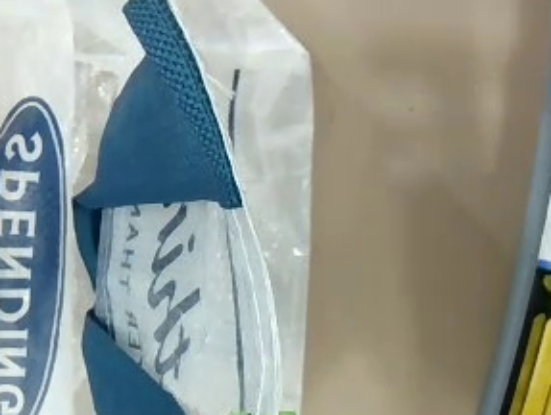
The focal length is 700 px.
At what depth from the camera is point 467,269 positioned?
0.320 meters

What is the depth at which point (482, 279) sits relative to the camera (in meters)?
0.318

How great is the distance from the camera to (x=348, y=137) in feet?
1.118

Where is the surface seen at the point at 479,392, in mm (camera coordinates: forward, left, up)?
(314, -98, -85)

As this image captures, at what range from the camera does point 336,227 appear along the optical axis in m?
0.340

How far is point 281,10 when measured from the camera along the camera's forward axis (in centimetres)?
35.3

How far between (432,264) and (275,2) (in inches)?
6.08

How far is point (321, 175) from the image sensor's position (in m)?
0.343

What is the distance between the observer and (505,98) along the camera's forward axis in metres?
0.318

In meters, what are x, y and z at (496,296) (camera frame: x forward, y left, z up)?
(0.315, -0.104, -0.040)

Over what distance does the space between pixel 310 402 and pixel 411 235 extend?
9.7cm

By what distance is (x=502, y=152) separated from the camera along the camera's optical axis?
1.040 ft

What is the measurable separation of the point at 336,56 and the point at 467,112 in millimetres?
70

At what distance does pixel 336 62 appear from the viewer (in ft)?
1.129

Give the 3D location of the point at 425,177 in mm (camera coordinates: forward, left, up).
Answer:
(328, -71, 15)
